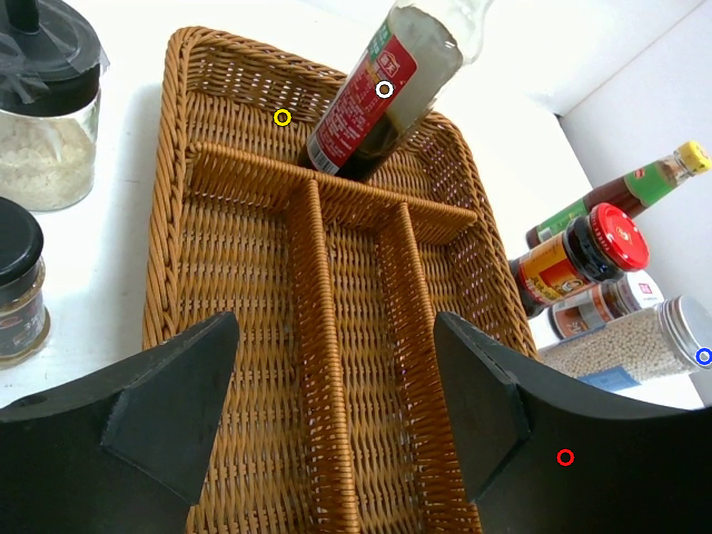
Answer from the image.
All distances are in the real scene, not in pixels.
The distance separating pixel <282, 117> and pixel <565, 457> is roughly 39.6 centimeters.
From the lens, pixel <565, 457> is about 5.9 centimeters away.
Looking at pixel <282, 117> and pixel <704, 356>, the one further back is pixel <282, 117>.
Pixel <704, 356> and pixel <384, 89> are 30.8 centimeters apart.
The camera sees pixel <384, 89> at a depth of 29.0 centimeters.
